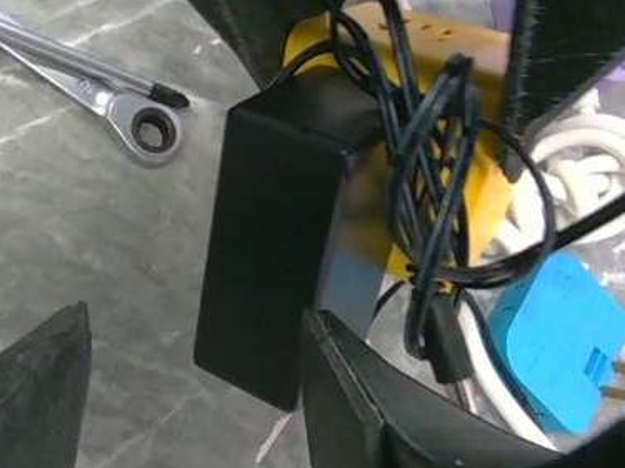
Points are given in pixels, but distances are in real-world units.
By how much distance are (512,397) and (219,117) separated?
15.4 centimetres

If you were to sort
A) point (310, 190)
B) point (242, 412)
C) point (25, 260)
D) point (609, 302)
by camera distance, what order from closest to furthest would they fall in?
point (310, 190), point (25, 260), point (242, 412), point (609, 302)

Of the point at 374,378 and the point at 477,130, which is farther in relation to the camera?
the point at 477,130

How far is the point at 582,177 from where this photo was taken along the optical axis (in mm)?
316

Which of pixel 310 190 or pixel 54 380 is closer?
pixel 54 380

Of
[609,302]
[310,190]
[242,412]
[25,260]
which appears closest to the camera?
[310,190]

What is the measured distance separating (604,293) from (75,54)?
0.776 feet

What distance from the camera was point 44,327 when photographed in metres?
0.125

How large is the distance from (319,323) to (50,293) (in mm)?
119

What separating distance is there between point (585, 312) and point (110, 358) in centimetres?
19.8

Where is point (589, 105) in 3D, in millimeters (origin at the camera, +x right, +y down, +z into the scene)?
(128, -60, 354)

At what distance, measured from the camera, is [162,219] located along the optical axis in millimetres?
243

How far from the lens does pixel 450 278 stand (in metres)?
0.163

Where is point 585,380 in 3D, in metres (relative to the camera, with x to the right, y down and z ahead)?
(0.108, 0.059, 0.305)

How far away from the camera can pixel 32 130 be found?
0.740 feet

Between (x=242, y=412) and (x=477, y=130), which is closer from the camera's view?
(x=477, y=130)

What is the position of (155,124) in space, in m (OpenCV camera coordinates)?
(-0.055, -0.038, 0.247)

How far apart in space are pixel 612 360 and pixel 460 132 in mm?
202

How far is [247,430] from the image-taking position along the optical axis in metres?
0.241

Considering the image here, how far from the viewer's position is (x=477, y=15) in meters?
0.350

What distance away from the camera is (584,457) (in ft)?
0.135

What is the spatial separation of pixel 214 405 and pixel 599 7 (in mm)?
169

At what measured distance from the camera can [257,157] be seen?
15.2 cm
